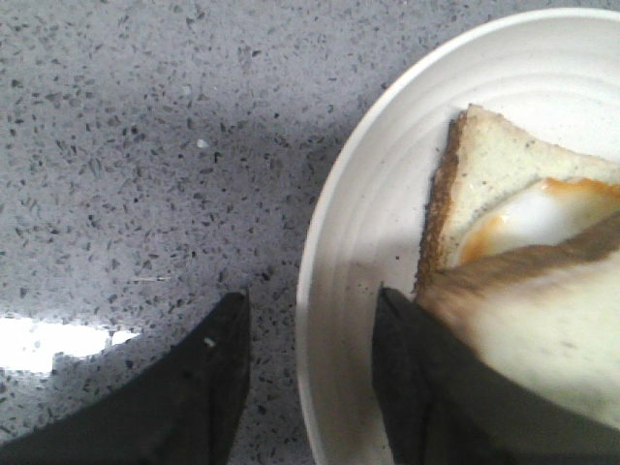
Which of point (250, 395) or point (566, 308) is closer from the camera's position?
point (566, 308)

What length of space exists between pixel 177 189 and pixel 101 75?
4.1cm

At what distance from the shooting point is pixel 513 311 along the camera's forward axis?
10.7 cm

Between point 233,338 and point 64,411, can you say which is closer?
point 233,338

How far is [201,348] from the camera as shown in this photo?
86mm

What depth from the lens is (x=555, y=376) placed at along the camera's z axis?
0.110 metres

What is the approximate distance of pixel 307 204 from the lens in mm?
154

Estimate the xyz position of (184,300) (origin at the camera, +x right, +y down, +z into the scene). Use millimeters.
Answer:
(-38, 27, 142)

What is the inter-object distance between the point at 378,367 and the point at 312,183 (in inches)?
2.58

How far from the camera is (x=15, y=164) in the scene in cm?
13.7

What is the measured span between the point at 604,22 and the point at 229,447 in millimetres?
163

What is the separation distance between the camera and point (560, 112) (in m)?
0.170

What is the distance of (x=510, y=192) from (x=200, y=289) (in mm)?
98

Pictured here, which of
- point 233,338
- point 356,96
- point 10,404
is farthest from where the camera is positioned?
point 356,96

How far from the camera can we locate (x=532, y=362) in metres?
0.108

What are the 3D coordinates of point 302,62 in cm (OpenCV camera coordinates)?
(-0.3, -4.9, 15.8)

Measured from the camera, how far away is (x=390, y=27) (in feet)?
0.544

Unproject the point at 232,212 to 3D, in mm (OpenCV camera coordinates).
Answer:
(-24, 1, 148)

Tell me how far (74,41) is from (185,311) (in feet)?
0.288

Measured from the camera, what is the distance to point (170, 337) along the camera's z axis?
0.140 m

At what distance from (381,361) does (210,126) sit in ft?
0.287

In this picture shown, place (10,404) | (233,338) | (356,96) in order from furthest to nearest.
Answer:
1. (356,96)
2. (10,404)
3. (233,338)
